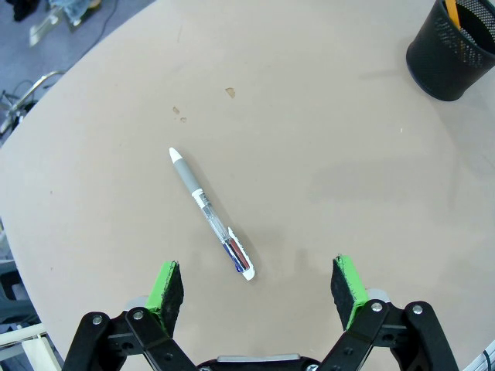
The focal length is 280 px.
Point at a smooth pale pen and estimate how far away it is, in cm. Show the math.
Pixel: (229, 241)
Opposite edges: (172, 147), (252, 278)
Size in the image = √((252 − 172)² + (278 − 147)²) = 153 px
Real size ≈ 13.9 cm
Depth = focal length × real size / size in the image = 280 × 13.9 / 153 = 25.4 cm
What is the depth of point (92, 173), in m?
0.275
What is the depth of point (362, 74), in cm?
24.7
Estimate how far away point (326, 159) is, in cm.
24.3
